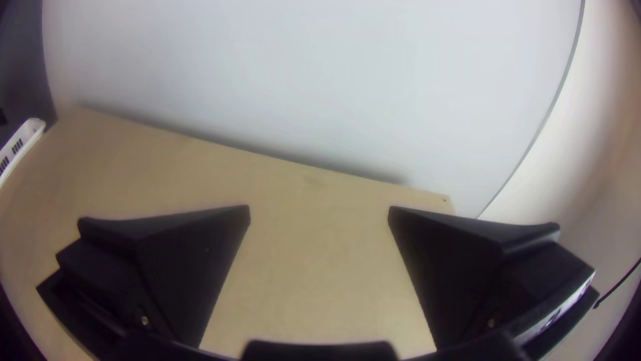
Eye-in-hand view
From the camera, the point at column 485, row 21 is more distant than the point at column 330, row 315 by 3.5 inches.
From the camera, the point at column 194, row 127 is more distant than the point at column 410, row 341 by 14.5 inches.
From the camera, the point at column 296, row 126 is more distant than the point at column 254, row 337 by 13.7 inches.
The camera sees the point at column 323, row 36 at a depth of 16.2 inches.
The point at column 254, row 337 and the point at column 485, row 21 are 26.3 inches apart.
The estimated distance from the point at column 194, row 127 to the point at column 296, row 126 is 11.9 inches.
